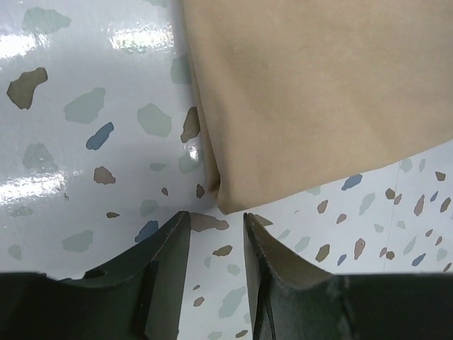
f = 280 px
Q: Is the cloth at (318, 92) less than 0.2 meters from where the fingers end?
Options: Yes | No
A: Yes
